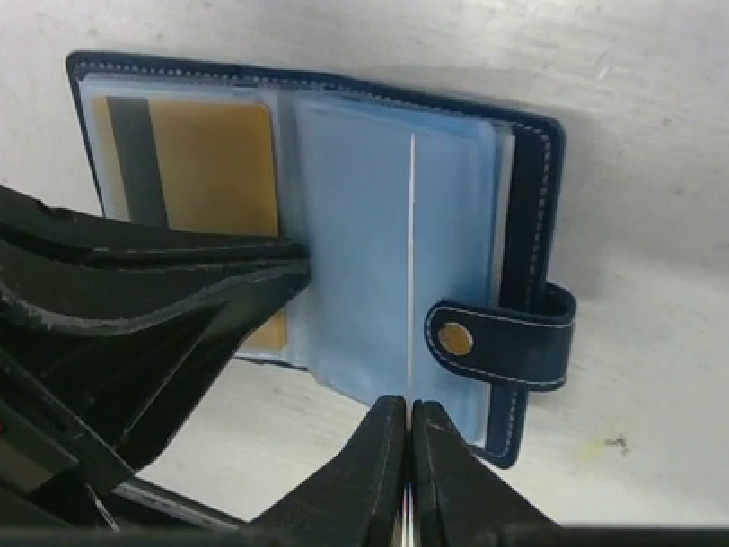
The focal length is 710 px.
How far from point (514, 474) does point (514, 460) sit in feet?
0.062

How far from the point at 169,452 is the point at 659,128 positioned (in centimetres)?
23.3

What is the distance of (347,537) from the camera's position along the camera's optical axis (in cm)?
7.4

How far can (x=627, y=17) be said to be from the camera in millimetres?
168

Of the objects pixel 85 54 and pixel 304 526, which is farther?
pixel 85 54

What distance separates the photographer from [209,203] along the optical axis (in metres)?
0.227

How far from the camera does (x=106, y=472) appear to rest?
0.184 metres

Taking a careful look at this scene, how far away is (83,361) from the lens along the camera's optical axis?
171 mm

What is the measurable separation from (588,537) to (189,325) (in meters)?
0.171

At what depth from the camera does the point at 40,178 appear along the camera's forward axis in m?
0.263

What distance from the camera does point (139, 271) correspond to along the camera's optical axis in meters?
0.172

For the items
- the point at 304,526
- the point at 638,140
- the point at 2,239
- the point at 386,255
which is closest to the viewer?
the point at 304,526

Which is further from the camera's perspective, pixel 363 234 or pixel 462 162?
pixel 363 234

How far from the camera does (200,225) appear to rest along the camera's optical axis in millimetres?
231

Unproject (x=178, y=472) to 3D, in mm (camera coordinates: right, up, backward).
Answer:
(-80, -87, -308)

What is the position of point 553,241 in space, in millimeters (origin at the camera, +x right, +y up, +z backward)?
(54, 9, -198)

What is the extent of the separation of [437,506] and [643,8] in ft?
0.443
